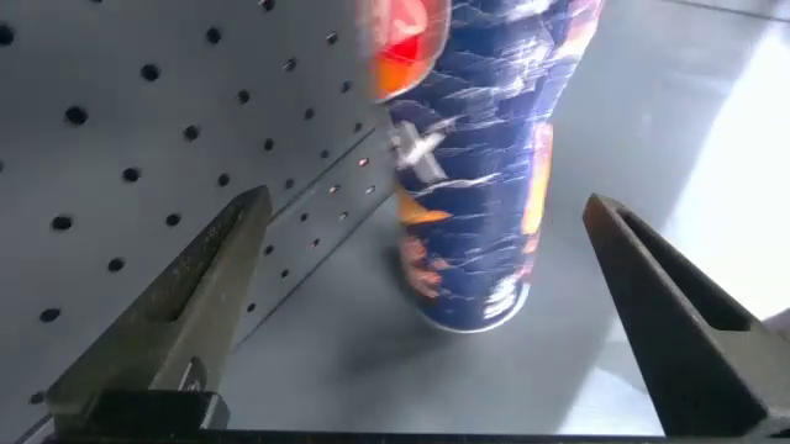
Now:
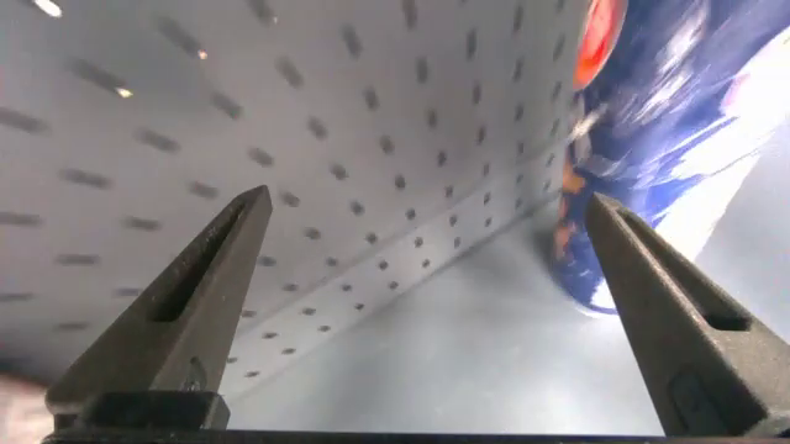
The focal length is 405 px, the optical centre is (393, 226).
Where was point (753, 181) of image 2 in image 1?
[552, 151]
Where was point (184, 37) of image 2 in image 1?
out of view
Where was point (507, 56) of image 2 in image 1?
[270, 48]
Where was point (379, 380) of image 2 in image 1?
out of view
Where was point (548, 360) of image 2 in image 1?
[409, 378]
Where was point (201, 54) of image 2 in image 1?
out of view
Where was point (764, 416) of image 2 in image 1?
on the gripper
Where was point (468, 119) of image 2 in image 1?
[244, 128]
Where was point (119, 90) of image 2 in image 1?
out of view
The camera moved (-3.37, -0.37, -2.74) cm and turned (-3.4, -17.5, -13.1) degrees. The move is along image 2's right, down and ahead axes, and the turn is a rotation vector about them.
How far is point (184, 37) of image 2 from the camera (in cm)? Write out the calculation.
In image 1: out of view, so can't triangulate
Depth ≈ 11.7 cm
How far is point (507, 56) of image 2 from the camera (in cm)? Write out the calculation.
In image 1: (270, 48)
Lens distortion: small
Corrected for the turn = (270, 48) rotated by (3.4, 17.5, 13.1) degrees = (440, 15)
Disparity in x = 440 - 507 = -67 px
Pixels from centre = 440 - 393 = 47 px
Depth = (focal length · move right - pixels from centre · move ahead) / disparity = (405 · (-3.37) - 47 · (-2.74)) / (-67) = (-1364.85 - (-128.78)) / (-67) = -1236.07 / (-67) = 18.4 cm
